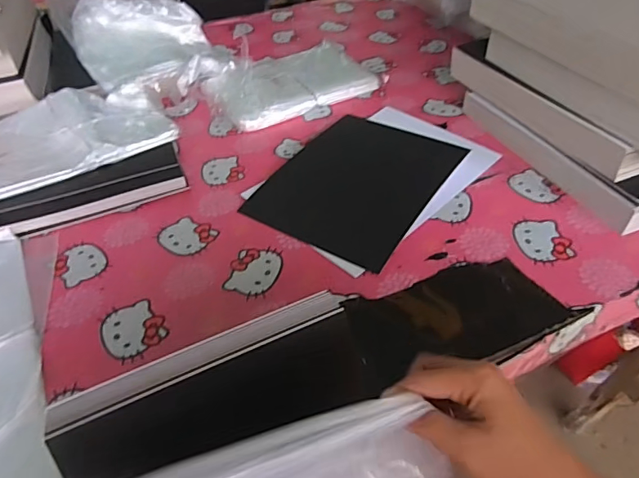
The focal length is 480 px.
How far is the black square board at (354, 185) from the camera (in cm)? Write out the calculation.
Endpoints: (239, 211), (468, 150)
Actual span ≈ 39.1 cm
Apparent span = sqrt((468 - 239)^2 + (211 - 150)^2) = 237 px
Depth = focal length * actual span / apparent span = 480 * 39.1 / 237 = 79.2 cm
